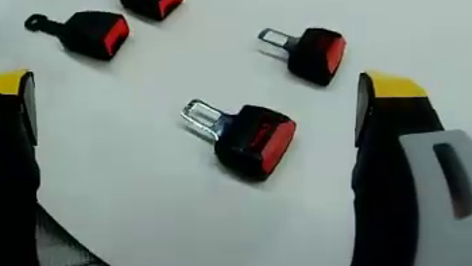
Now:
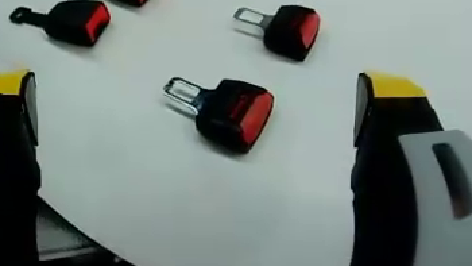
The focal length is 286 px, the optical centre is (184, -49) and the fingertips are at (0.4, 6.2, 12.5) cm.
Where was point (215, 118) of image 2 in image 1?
[235, 146]
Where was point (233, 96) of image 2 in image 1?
[255, 124]
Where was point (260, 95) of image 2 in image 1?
[283, 123]
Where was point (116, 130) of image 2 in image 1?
[132, 150]
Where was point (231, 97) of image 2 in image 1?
[253, 125]
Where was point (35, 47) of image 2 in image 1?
[51, 57]
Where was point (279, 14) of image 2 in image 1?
[305, 36]
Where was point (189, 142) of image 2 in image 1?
[205, 166]
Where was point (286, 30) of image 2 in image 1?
[311, 54]
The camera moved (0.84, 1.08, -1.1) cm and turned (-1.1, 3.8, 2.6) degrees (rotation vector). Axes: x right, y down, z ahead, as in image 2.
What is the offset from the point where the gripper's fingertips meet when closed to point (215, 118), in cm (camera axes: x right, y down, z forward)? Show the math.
Match in image 1: (235, 146)
Lens distortion: too large to triangulate
Depth by eye ≈ 18.1 cm
Right of the camera ≈ 2.2 cm
Down from the camera ≈ 12.1 cm
Offset = (right, down, depth) - fingertips = (2.2, 12.1, 18.1) - (0.4, 6.2, 12.5) = (1.8, 5.9, 5.6) cm
Between the fingers? no
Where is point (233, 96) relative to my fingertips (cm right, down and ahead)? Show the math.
Match in image 1: (255, 124)
Lens distortion: too large to triangulate
Depth by eye ≈ 19.4 cm
Right of the camera ≈ 3.7 cm
Down from the camera ≈ 10.9 cm
Offset = (right, down, depth) - fingertips = (3.7, 10.9, 19.4) - (0.4, 6.2, 12.5) = (3.3, 4.7, 6.9) cm
Between the fingers? no
